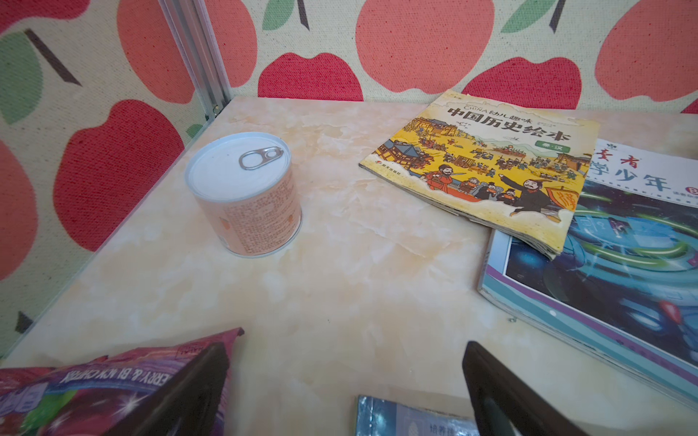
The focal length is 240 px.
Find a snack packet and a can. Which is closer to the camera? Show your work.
Snack packet: pixel (95, 393), depth: about 11.6 cm
Can: pixel (246, 193), depth: about 15.8 cm
Comparison: 11.6 < 15.8
Closer: snack packet
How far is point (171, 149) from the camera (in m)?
0.351
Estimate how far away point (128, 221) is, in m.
0.223
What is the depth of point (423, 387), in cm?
14.0
